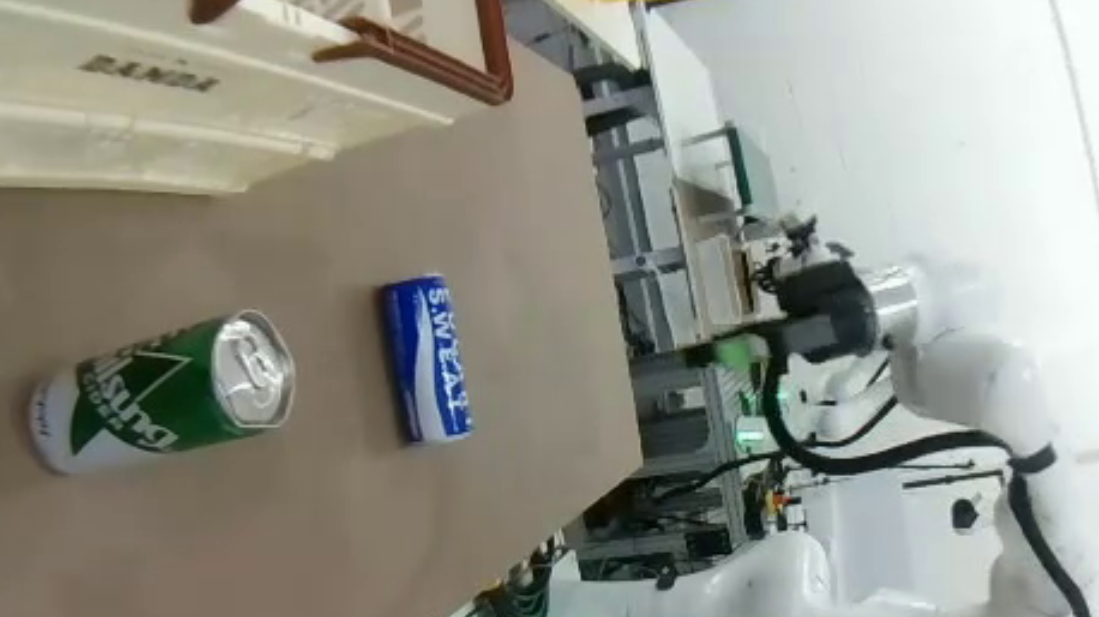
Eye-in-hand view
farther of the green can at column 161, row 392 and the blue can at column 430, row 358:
the blue can
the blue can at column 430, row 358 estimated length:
129 mm
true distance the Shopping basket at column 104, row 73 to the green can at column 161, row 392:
130 mm
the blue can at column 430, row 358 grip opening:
54 mm
